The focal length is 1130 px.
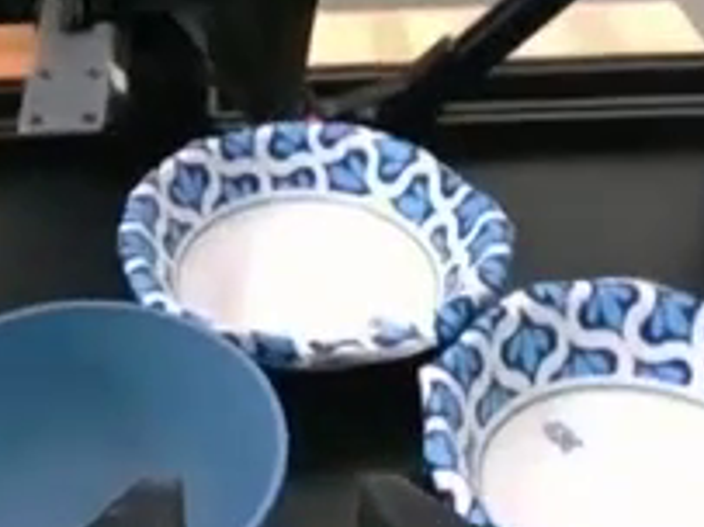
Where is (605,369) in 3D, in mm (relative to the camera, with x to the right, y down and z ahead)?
(110, 48, 522)

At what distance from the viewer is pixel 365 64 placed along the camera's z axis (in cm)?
73.4

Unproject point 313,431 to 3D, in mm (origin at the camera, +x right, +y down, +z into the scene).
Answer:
(-18, 75, 500)

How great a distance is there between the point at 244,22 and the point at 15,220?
0.243 meters

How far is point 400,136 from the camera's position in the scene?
688 millimetres

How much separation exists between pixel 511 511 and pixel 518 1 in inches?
12.57

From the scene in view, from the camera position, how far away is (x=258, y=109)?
0.452 meters

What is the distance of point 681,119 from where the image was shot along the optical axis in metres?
0.708

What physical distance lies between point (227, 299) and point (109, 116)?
169 mm

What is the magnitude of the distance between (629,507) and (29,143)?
39.0cm

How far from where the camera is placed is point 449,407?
0.464 meters

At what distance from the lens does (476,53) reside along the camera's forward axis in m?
0.667

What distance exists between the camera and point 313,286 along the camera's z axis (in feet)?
1.874

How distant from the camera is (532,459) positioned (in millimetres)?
490

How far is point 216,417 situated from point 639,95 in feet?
1.318

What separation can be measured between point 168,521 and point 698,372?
0.456 metres

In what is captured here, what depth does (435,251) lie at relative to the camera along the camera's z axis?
57.3 cm

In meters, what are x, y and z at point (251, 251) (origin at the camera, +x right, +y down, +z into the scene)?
(-0.054, -0.006, 0.585)
